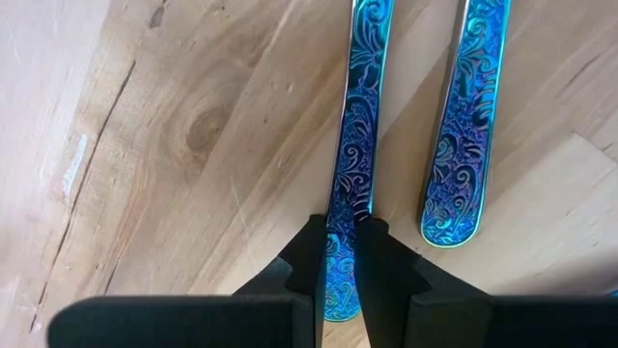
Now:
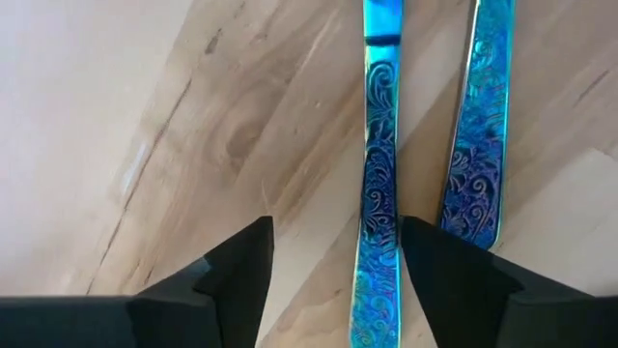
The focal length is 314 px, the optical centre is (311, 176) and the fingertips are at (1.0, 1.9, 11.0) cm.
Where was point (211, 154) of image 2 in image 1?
[169, 146]
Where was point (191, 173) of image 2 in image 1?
[147, 169]
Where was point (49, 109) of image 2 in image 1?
out of view
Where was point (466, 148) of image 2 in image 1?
[452, 137]
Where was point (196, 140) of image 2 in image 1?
[150, 131]
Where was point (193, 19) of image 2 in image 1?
out of view
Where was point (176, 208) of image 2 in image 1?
[134, 208]
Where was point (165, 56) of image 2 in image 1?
[99, 27]
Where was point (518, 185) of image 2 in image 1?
[501, 172]
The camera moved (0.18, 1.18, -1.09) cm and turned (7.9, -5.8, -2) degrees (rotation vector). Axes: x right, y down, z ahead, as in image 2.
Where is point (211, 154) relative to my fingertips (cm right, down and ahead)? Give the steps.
In image 1: (169, 146)
Lens distortion: small
Corrected for the turn = (169, 146) rotated by (-7.9, 5.8, 2) degrees = (207, 186)
Disparity in y = 186 - 154 = 32 px
Pixels from centre = 186 - 176 = 10 px
Depth = (focal length * move down - pixels from centre * move ahead) / disparity = (314 * 1.18 - 10 * (-1.09)) / 32 = (370.52 - (-10.9)) / 32 = 381.42 / 32 = 11.9 cm
Right of the camera = (x - centre x) * depth / focal length = (211 - 311) * 11.9 / 314 = -3.8 cm
Down from the camera = (y - centre y) * depth / focal length = (154 - 176) * 11.9 / 314 = -0.8 cm
Offset = (right, down, depth) - fingertips = (-3.8, -0.8, 11.9) - (1.0, 1.9, 11.0) = (-4.8, -2.7, 0.9) cm
Between the fingers? no
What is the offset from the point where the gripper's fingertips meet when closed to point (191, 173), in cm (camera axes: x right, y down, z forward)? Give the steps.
In image 1: (147, 169)
Lens distortion: small
Corrected for the turn = (147, 169) rotated by (-7.9, 5.8, 2) degrees = (184, 207)
Disparity in y = 207 - 173 = 34 px
Pixels from centre = 207 - 176 = 31 px
Depth = (focal length * move down - pixels from centre * move ahead) / disparity = (314 * 1.18 - 31 * (-1.09)) / 34 = (370.52 - (-33.79)) / 34 = 404.31 / 34 = 11.9 cm
Right of the camera = (x - centre x) * depth / focal length = (191 - 311) * 11.9 / 314 = -4.5 cm
Down from the camera = (y - centre y) * depth / focal length = (173 - 176) * 11.9 / 314 = -0.1 cm
Offset = (right, down, depth) - fingertips = (-4.5, -0.1, 11.9) - (1.0, 1.9, 11.0) = (-5.5, -2.0, 0.9) cm
Between the fingers? no
